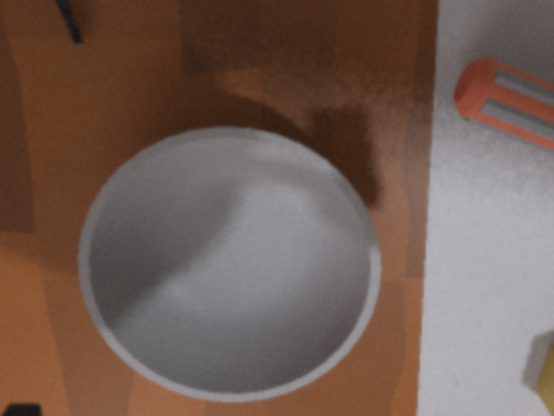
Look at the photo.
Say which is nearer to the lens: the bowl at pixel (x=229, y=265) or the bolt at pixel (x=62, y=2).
The bolt
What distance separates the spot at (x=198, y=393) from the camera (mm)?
195 mm
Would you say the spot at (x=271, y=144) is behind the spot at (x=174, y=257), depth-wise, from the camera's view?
No
